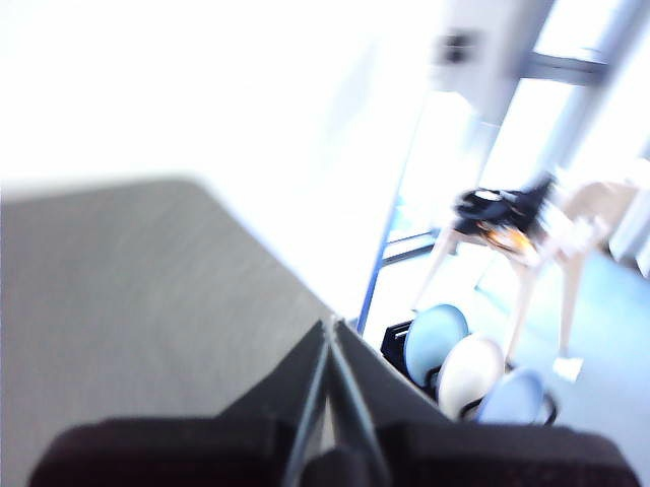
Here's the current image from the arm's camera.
- Say the depth of the spot at x=106, y=59. Report lengths in inches.
- 25.5 inches
- What distance separates the spot at x=106, y=290 from the camera in inches?
- 19.9 inches
- How far off is the spot at x=579, y=365 from whoever took this picture in inches?
- 90.9 inches
